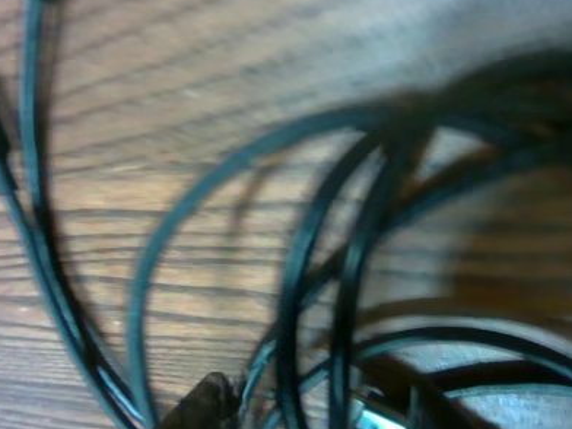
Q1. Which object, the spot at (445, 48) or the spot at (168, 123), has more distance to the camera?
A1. Looks like the spot at (168, 123).

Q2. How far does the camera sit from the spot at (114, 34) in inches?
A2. Estimated at 5.0 inches.

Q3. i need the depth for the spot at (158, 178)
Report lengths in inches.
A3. Around 5.2 inches.

